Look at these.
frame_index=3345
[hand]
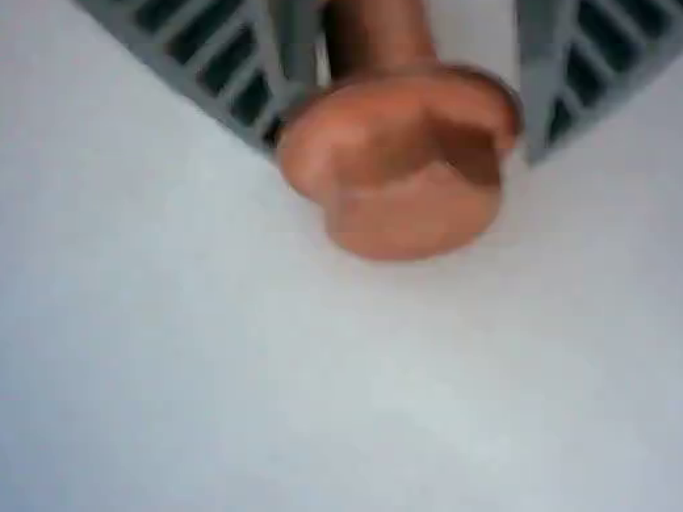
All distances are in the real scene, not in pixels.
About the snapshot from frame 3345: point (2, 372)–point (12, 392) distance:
0.6 cm
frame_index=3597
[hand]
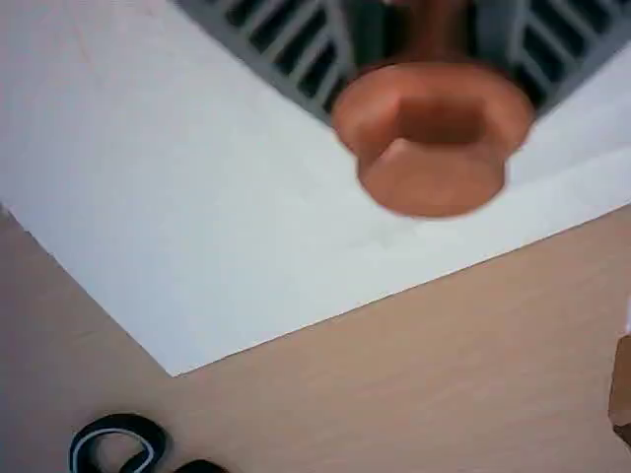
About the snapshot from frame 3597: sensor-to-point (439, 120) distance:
6.9 cm
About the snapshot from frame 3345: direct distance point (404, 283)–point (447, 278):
0.9 cm
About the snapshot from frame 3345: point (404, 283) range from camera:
12.9 cm
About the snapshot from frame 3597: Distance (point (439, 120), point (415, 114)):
0.4 cm
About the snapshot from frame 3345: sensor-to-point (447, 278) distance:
12.8 cm
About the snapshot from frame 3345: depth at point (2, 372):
14.4 cm
